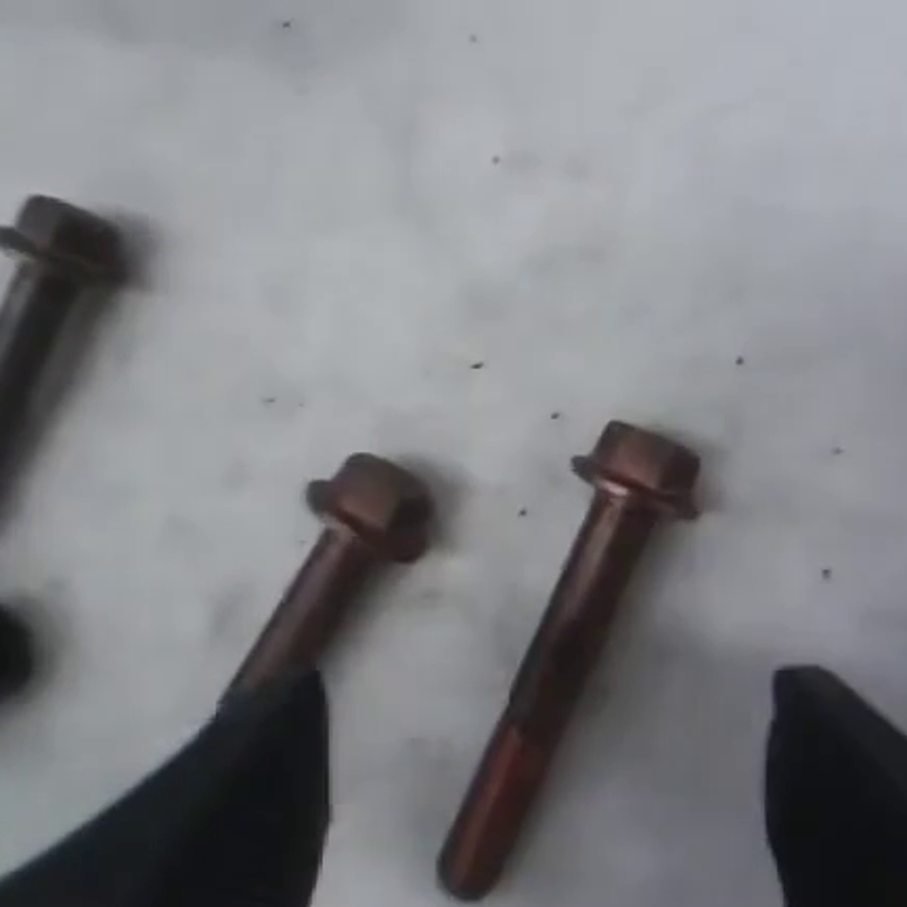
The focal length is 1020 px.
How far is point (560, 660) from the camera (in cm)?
15.3
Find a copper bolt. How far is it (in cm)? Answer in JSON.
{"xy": [556, 660], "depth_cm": 15.3}
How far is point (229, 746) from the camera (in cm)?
9.4
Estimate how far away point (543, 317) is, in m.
0.166
